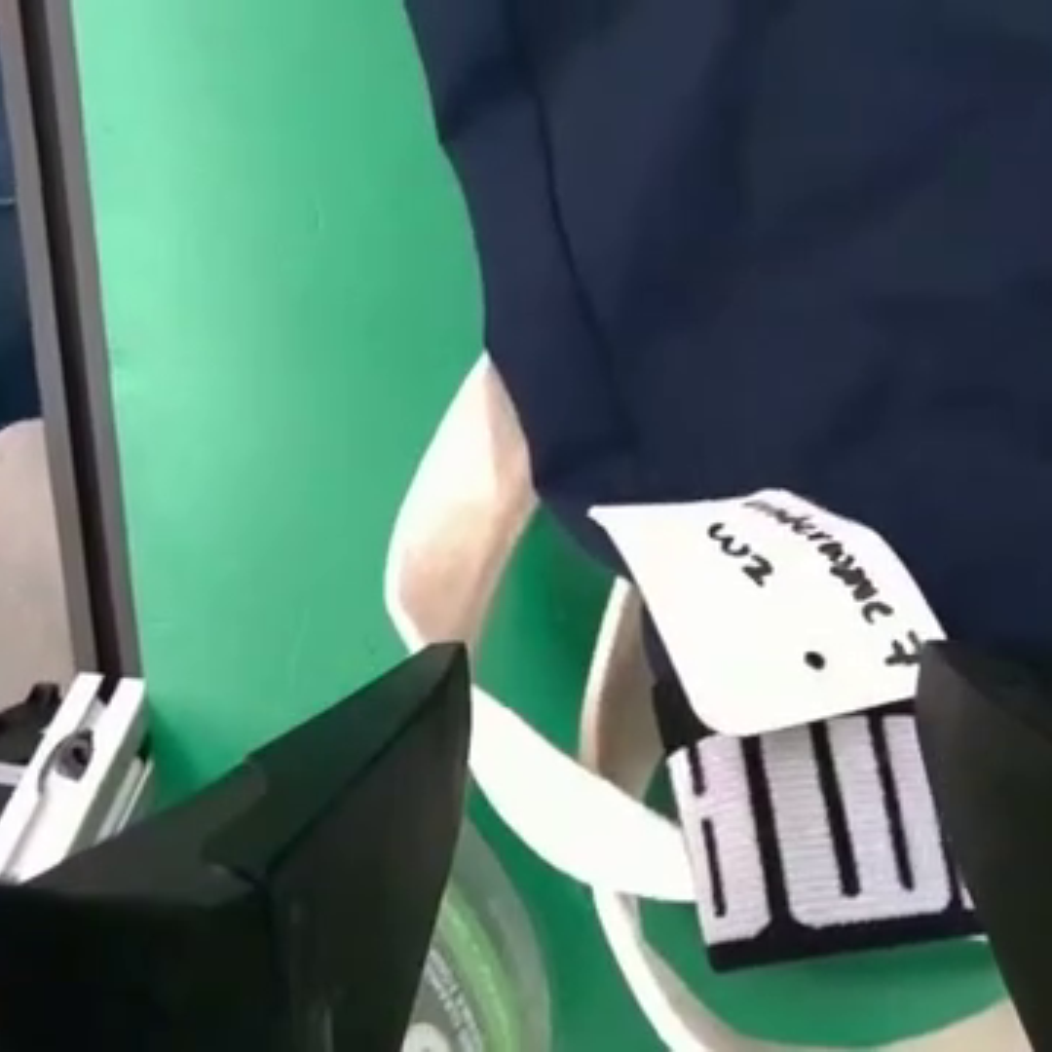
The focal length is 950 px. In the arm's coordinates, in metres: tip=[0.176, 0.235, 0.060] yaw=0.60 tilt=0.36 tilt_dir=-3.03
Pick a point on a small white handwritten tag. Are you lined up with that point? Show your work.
Small white handwritten tag: at (781, 597)
Where the gripper would land: (712, 678)
Gap right in the picture ≈ 0.006 m
Gap up in the picture ≈ 0.008 m
Picture right, in the arm's axes = (cos(yaw), sin(yaw)) = (cos(0.60), sin(0.60)) = (0.825, 0.565)
Picture up, in the arm's axes = (-sin(yaw), cos(yaw)) = (-0.565, 0.825)
Move = gap right × picture right + gap up × picture up = 0.006 × (0.825, 0.565) + 0.008 × (-0.565, 0.825) = (0.000, 0.010) m
Target = tip + move = (0.176, 0.235) + (0.000, 0.010) = (0.176, 0.245) m
Distance to move = √(0.000² + 0.010²) = 0.010 m
Lined up (within 0.02 m)? 0.010 < 0.02, so yes
